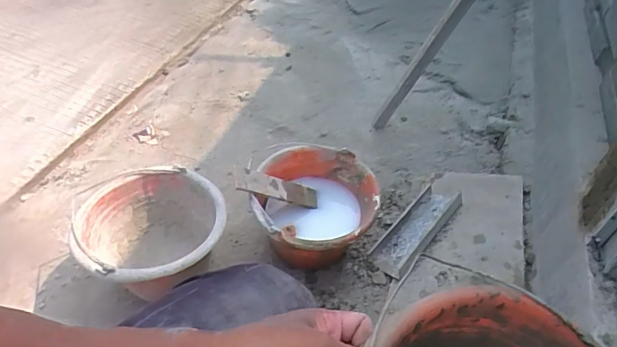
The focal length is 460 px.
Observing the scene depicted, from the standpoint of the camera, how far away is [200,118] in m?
1.235

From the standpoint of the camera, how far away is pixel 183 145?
114.8 cm

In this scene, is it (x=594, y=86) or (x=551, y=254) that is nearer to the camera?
(x=551, y=254)

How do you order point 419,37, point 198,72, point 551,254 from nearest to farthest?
point 551,254, point 198,72, point 419,37

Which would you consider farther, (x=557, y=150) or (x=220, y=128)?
(x=220, y=128)

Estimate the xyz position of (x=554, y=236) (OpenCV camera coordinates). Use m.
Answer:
(0.432, 0.111, 0.800)

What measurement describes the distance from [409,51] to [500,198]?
703mm

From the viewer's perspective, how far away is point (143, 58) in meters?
1.420

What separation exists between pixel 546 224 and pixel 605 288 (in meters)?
0.249

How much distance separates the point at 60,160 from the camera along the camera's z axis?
1.096 metres

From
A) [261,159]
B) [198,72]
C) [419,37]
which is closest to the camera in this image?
[261,159]

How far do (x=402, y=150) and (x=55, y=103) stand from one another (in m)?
0.910

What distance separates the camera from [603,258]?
0.622m

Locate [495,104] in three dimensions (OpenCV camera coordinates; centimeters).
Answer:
(54.6, -20.1, 133.0)

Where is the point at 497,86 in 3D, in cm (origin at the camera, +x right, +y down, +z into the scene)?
(58.5, -27.1, 141.3)

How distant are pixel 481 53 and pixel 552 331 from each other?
1.315 meters

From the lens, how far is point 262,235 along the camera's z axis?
0.945 meters

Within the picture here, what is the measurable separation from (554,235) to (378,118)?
1.825 ft

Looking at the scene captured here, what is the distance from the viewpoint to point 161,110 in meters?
1.246

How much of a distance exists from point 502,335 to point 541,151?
736 mm

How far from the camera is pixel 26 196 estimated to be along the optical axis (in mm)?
1042

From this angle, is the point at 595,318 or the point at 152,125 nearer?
the point at 595,318

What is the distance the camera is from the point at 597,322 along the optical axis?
1.880 ft
